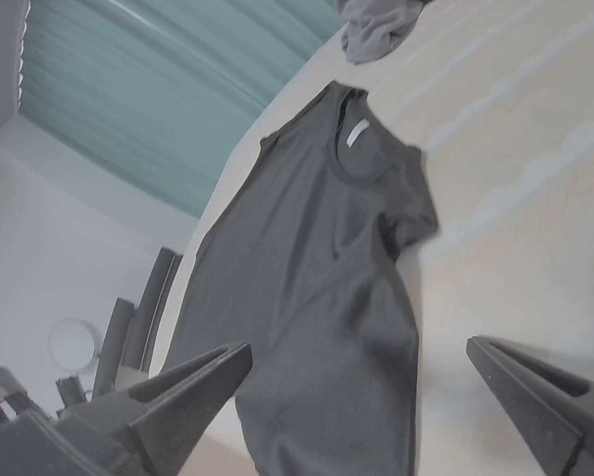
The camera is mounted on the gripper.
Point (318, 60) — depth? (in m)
0.793 m
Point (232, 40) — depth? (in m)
1.255 m
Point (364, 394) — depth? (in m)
0.106 m
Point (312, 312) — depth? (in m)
0.165 m
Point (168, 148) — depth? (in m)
2.019 m
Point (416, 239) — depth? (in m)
0.123 m
